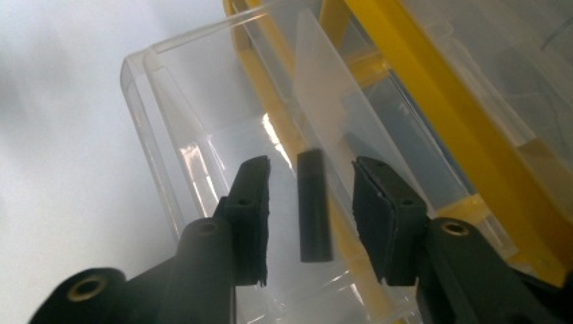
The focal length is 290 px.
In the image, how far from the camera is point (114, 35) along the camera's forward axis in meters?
0.346

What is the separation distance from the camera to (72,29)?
0.347 m

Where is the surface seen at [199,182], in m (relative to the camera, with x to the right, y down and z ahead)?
(-0.087, 0.021, 0.294)

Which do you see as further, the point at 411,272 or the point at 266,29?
the point at 266,29

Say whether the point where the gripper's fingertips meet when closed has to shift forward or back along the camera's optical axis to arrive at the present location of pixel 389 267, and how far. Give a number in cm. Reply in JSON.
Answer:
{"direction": "back", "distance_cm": 3.5}

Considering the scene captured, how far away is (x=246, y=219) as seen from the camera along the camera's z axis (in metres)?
0.076

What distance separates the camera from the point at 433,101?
9.2cm

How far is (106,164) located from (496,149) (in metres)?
0.324

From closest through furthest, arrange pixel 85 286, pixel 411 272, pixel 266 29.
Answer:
pixel 85 286 < pixel 411 272 < pixel 266 29

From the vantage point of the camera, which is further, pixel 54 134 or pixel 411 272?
pixel 54 134

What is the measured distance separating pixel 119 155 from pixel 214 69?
0.213m

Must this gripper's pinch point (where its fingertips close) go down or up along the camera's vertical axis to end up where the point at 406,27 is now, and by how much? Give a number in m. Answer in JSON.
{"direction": "up", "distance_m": 0.051}

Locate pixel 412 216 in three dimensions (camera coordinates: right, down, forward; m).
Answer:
(0.031, 0.014, 0.072)

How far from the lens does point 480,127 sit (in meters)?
0.085

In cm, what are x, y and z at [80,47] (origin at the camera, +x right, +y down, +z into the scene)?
(-23.9, -13.3, 33.9)

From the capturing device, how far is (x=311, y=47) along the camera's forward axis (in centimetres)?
13.4

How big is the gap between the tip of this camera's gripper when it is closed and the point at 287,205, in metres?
0.181

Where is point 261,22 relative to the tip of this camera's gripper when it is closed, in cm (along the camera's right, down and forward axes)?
(-1.9, -6.6, 1.2)

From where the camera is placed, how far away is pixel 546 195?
0.078 meters

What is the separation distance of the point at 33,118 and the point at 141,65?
11.68 inches

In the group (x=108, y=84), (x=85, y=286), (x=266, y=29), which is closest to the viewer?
(x=85, y=286)

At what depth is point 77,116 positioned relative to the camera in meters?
0.312

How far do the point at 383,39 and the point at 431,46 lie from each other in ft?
0.053

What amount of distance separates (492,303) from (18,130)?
0.409 meters

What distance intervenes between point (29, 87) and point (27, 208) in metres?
0.138

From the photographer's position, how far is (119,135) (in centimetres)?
30.7

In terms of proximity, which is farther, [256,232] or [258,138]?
[258,138]
